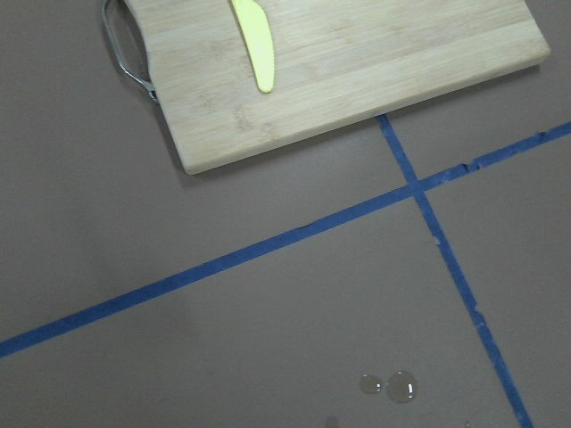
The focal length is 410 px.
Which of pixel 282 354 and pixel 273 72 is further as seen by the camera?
pixel 273 72

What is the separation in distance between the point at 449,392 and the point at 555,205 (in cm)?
17.8

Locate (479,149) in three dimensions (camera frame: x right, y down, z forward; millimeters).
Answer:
(161, -56, 345)

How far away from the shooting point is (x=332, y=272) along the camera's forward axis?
0.309 meters

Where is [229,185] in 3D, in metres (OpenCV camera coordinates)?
(-0.042, -0.023, 0.312)

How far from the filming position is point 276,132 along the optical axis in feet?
1.012

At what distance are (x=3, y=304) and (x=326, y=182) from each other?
24.1 centimetres

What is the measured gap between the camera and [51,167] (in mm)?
298

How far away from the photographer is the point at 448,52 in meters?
0.341

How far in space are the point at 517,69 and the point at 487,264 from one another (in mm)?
172

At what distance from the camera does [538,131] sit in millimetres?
356

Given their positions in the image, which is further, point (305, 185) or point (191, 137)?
point (305, 185)

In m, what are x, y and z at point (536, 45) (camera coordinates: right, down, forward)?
(0.214, -0.146, 0.353)

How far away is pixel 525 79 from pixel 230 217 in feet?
0.940

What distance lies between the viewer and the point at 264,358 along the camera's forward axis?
29.1 centimetres

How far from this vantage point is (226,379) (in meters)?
0.285

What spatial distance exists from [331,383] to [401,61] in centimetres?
25.3

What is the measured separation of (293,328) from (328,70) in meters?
0.198

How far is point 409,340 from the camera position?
30.6cm

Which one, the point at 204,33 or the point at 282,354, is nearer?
the point at 282,354

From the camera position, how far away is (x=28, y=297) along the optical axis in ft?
0.917
